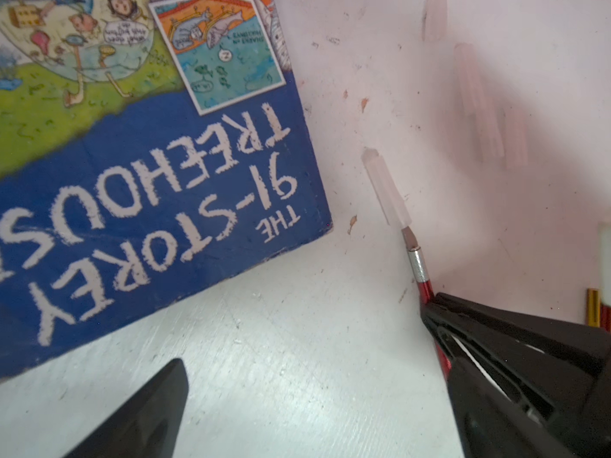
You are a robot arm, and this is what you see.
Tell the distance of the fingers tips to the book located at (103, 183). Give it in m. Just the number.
0.091

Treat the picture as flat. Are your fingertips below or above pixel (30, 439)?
above

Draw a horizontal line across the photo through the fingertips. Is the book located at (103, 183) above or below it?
above

